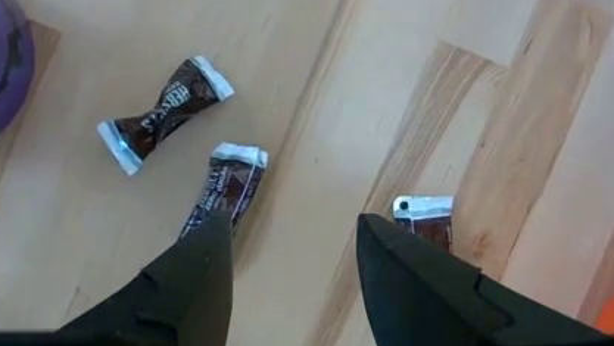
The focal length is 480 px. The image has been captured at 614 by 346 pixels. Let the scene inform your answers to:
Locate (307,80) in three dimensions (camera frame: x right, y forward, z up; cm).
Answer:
(-0.1, 26.6, 5.2)

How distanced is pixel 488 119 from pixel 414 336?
217mm

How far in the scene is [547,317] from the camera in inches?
2.65

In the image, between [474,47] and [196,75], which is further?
[474,47]

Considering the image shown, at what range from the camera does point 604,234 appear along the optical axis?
28.1 centimetres

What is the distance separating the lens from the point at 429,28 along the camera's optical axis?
270mm

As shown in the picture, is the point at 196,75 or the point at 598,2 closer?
the point at 196,75

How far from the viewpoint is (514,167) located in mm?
276

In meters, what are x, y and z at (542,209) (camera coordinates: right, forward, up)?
(0.128, 0.278, -0.020)

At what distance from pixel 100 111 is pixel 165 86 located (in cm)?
4.4

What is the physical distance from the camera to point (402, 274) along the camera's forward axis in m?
0.084

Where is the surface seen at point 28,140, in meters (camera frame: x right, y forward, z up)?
(-0.160, 0.256, 0.018)

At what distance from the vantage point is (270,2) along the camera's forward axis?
0.263 meters

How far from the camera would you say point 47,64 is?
0.255 meters

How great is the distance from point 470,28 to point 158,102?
178mm

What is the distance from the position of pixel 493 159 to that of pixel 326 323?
0.130m

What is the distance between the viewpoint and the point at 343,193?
27.0 cm

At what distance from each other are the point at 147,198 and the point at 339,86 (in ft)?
0.409

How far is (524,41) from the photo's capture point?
27.4 cm

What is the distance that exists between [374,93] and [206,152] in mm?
99
